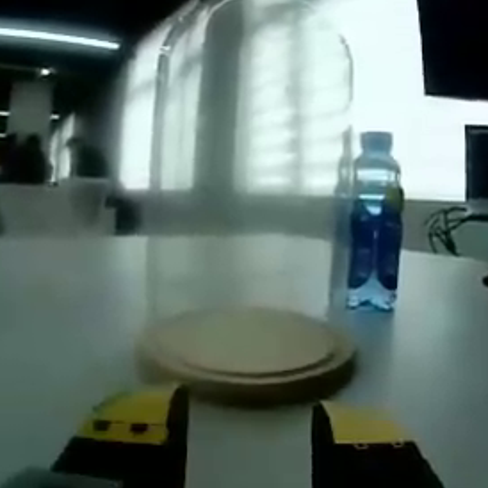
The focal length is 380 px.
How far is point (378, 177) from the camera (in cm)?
43.1
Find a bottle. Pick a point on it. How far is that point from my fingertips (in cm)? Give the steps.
Where the fingertips would meet: pixel (254, 384), depth: about 12.4 cm
Bottle: pixel (376, 209), depth: about 43.1 cm
Ahead = object depth - fingertip depth = 43.1 - 12.4 = 30.7 cm
Right of the fingertips: about 13.7 cm
Down from the fingertips: about -8.4 cm
Straight-line distance = sqrt(ahead^2 + right^2 + down^2) = sqrt(30.7^2 + 13.7^2 + (-8.4)^2) = 34.7 cm
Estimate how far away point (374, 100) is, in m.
1.65
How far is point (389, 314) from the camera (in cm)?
44.0
